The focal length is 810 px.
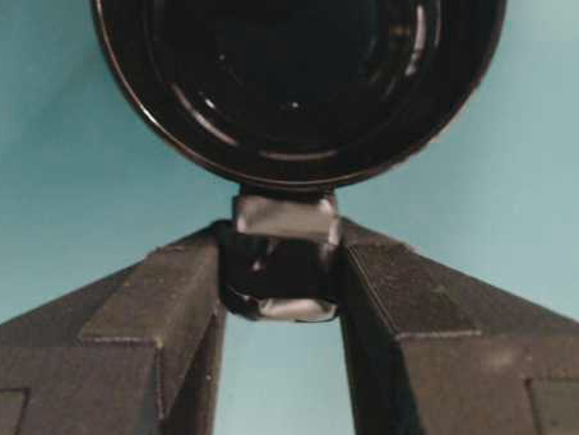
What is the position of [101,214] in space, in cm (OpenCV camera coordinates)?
(-4.7, -0.1, 20.4)

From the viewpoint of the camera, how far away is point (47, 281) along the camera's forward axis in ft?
0.667

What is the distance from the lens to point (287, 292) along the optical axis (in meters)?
0.138

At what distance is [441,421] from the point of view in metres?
0.086

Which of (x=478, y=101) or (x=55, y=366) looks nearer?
(x=55, y=366)

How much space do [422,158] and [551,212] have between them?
0.124 ft

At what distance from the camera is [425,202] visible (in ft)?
0.695

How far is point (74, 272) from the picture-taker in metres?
0.204

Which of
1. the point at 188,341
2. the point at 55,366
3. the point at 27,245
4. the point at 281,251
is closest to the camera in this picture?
the point at 55,366

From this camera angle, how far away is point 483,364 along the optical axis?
9.2 centimetres

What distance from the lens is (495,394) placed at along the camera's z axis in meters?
0.089

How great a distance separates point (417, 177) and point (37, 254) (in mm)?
99

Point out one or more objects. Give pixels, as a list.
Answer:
- cup holder [299,24]

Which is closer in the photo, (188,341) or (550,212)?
(188,341)

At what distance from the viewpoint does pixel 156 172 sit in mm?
205

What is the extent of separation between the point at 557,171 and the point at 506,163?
0.014 meters

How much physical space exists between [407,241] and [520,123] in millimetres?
44

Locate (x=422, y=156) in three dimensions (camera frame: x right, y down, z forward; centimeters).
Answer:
(3.5, -1.6, 21.2)
